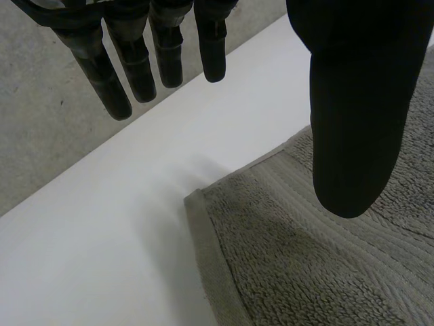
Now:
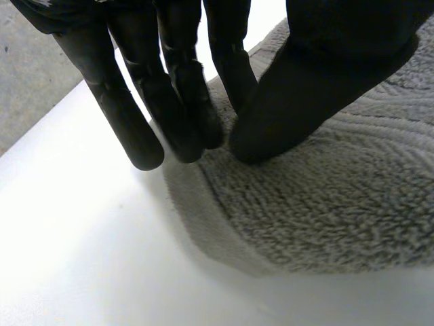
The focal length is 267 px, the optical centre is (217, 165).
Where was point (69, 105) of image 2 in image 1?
[105, 155]
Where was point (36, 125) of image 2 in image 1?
[71, 168]
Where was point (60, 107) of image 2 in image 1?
[95, 155]
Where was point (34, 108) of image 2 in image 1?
[73, 152]
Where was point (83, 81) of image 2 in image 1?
[119, 133]
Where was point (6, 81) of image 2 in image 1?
[55, 128]
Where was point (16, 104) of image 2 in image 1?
[58, 148]
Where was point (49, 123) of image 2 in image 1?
[84, 170]
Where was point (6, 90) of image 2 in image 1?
[53, 136]
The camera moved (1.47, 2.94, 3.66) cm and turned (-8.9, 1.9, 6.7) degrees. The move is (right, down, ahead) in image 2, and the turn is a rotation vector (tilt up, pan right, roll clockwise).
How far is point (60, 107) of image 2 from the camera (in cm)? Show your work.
Same point in image 1: (95, 155)
Lens distortion: small
With the camera's turn undone = (95, 155) rotated by (8.9, -1.9, -6.7) degrees = (80, 128)
Shift in y = 128 − 107 = 21 px
Pixels from centre = 128 − 165 = -37 px
Depth = (focal length × move down − pixels from centre × move ahead) / shift = (267 × 2.94 − (-37) × 3.66) / 21 = (784.98 − (-135.42)) / 21 = 920.4 / 21 = 43.8 cm
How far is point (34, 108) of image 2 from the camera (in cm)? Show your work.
Same point in image 1: (73, 152)
Lens distortion: small
With the camera's turn undone = (73, 152) rotated by (8.9, -1.9, -6.7) degrees = (56, 127)
Shift in x = 56 − 34 = 22 px
Pixels from centre = 56 − 217 = -161 px
Depth = (focal length × move right − pixels from centre × move ahead) / shift = (267 × 1.47 − (-161) × 3.66) / 22 = (392.49 − (-589.26)) / 22 = 981.75 / 22 = 44.6 cm
